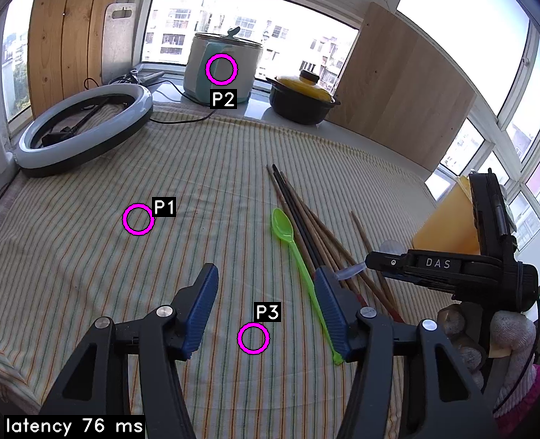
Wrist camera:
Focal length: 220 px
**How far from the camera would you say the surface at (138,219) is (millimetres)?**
185 mm

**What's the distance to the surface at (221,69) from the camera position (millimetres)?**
345 mm

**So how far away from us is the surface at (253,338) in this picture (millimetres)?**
154 mm

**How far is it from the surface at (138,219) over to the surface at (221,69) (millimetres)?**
333 mm

